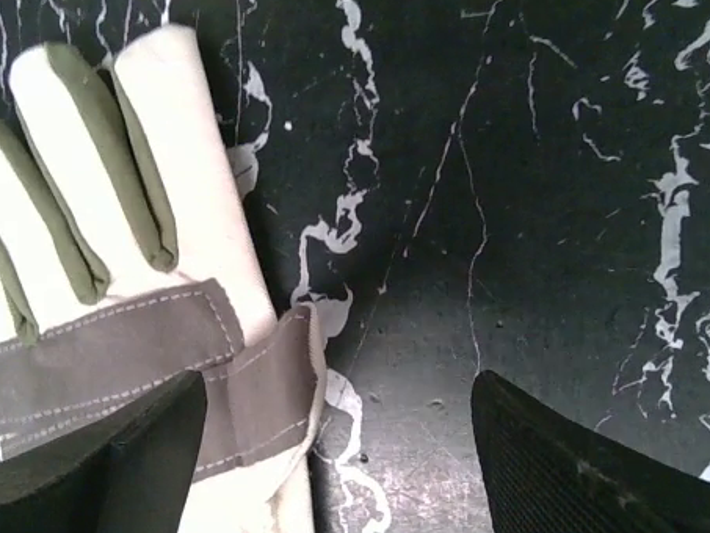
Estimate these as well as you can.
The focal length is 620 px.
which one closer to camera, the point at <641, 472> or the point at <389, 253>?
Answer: the point at <641, 472>
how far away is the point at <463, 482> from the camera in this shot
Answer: 215mm
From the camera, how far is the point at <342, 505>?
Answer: 225mm
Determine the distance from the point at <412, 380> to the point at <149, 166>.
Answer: 120mm
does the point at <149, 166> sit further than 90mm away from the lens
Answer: yes
